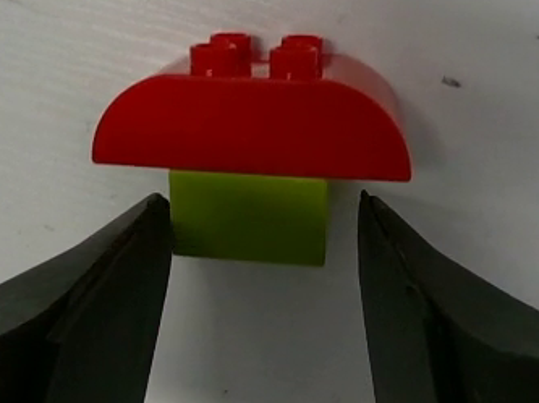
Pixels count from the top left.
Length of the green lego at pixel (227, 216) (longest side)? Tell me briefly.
Around 3.1 centimetres long.
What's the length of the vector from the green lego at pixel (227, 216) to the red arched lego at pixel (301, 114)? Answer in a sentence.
It's about 2.6 centimetres.
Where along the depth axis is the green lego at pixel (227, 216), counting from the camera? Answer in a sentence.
The depth is 12.6 centimetres.
